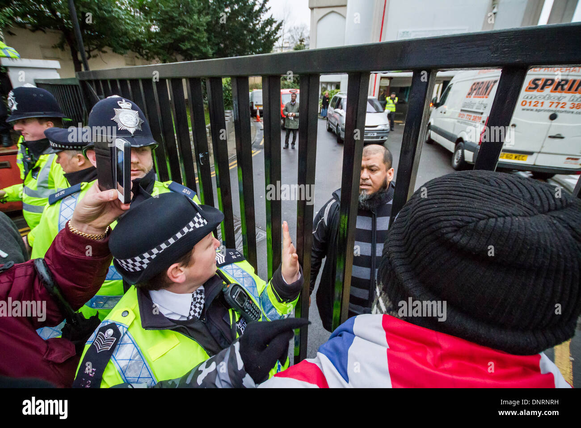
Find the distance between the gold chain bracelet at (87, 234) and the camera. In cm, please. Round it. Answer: Close to 67 cm.
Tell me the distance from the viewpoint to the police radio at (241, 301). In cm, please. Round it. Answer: Depth: 73 cm.
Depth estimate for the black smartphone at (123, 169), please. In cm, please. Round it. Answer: Somewhere near 59 cm.
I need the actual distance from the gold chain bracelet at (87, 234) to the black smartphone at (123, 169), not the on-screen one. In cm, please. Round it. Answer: About 18 cm, straight-line.
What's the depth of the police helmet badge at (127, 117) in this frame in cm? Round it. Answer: Roughly 94 cm.
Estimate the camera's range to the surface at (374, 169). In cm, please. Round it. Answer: Estimated at 110 cm.
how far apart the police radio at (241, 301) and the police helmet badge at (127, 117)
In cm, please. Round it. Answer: About 62 cm.
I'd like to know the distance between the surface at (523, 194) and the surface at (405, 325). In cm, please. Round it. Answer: 22 cm or so.
